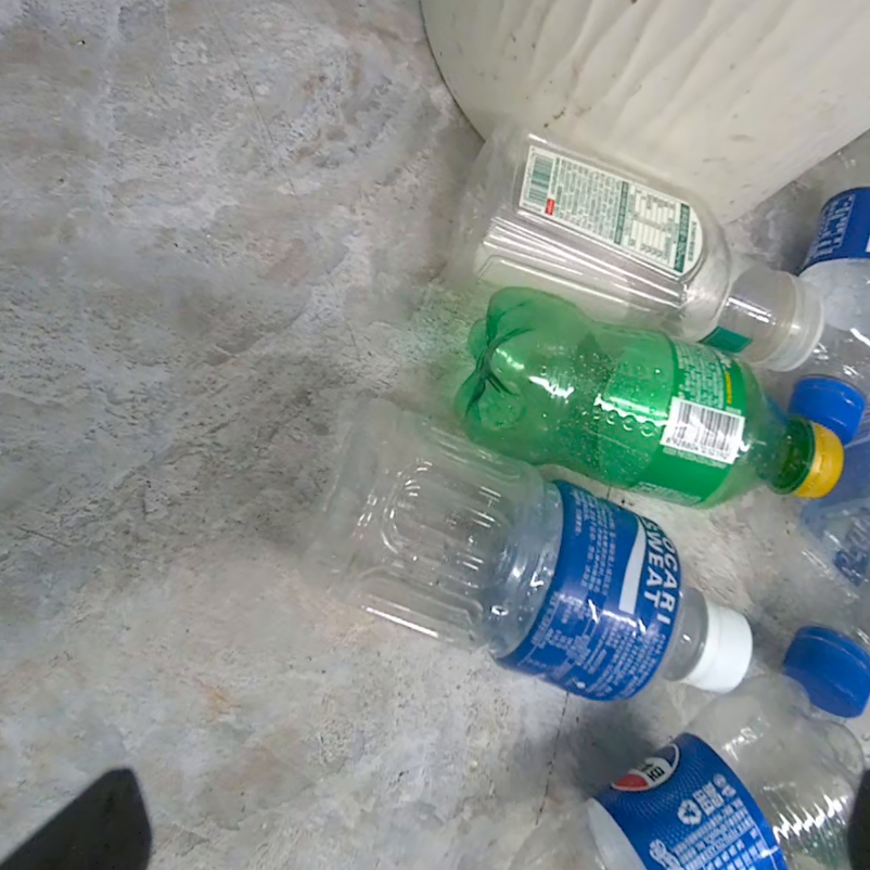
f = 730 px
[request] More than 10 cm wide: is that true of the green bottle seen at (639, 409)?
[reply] No.
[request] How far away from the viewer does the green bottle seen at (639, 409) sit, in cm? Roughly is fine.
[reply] 26
